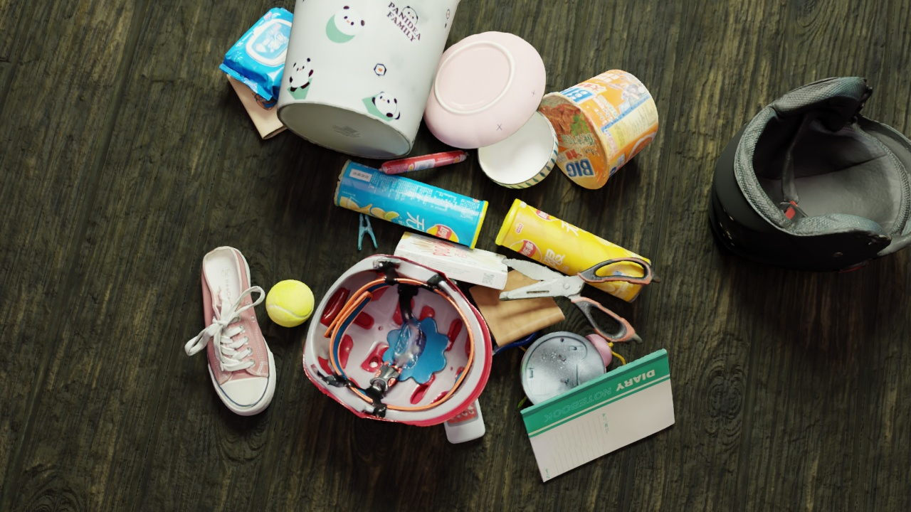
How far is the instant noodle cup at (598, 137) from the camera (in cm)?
93.4
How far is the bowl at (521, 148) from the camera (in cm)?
94.9
